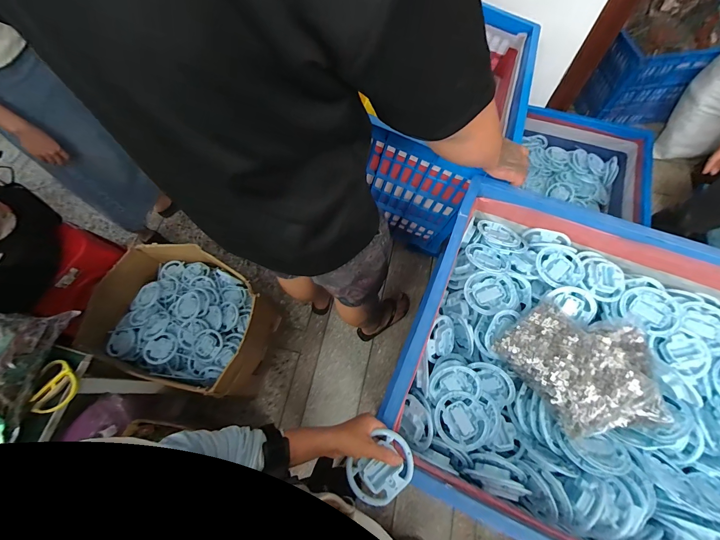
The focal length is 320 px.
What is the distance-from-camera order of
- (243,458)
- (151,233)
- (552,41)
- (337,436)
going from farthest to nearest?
(151,233) → (552,41) → (337,436) → (243,458)

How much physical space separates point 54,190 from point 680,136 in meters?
3.29

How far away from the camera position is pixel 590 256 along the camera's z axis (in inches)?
28.53

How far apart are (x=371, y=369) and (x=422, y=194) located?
0.80 meters

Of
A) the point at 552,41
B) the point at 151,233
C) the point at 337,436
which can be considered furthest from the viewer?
the point at 151,233

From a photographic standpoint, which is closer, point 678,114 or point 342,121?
point 342,121

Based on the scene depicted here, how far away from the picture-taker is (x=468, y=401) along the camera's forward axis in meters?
0.65

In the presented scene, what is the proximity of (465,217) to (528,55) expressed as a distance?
1.826 ft

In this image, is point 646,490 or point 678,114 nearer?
point 646,490

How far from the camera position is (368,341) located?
1363mm

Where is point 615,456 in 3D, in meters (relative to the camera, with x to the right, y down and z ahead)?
(0.461, 0.336, 0.567)

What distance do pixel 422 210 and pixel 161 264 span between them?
0.97 meters

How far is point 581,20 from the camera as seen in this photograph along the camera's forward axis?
1028 mm

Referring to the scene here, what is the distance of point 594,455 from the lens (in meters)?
0.56

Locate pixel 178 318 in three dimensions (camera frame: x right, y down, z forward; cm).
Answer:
(-62.4, 16.6, 108.5)

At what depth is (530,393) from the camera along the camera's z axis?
0.63 metres

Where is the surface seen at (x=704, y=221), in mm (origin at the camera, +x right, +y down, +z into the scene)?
(1121, -158, 1026)

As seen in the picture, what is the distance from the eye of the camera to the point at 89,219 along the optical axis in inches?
63.40

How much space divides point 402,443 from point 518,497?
0.857 ft

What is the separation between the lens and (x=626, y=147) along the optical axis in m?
1.28

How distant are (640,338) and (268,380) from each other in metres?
1.21

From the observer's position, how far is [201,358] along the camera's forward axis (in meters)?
1.02

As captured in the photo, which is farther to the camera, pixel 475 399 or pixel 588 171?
pixel 588 171
